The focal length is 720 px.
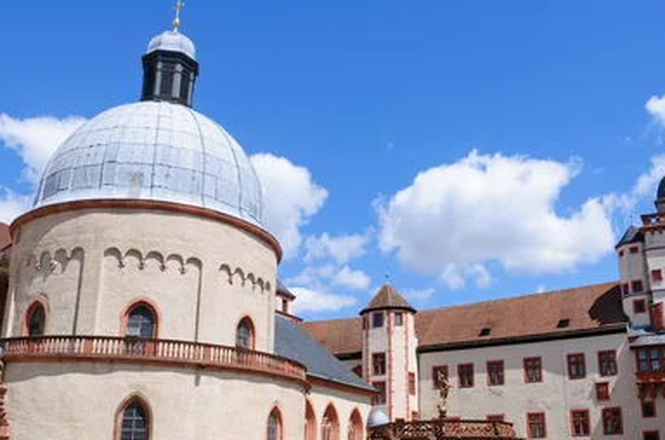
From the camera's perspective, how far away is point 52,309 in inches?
1161

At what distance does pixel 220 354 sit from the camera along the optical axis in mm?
28371

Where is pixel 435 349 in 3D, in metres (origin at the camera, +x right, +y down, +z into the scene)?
(7.74, 9.69, 53.02)

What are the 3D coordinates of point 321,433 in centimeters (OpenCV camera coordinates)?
(-61, 1182, 3922)

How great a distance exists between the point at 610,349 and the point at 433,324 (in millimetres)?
14158

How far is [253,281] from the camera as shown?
32.9 meters

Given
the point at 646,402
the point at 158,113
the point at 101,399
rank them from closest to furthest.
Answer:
the point at 101,399
the point at 158,113
the point at 646,402

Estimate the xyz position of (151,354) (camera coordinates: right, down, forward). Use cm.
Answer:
(-673, 503, 2717)

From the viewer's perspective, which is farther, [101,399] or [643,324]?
[643,324]

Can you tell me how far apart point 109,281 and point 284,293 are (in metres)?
32.8

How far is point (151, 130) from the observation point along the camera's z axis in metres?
33.6

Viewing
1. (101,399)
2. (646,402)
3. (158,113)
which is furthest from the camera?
(646,402)

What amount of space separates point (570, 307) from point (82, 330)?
35.2 m

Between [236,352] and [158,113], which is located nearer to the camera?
[236,352]

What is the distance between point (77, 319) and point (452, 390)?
99.9ft

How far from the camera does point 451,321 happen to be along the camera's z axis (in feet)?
182

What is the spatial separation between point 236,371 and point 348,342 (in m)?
27.5

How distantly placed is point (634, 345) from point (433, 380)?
14589mm

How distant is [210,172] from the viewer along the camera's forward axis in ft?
109

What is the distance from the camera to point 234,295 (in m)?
31.7

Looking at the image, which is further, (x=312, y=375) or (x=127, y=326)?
(x=312, y=375)

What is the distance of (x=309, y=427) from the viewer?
3848cm

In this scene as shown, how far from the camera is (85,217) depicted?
99.7ft
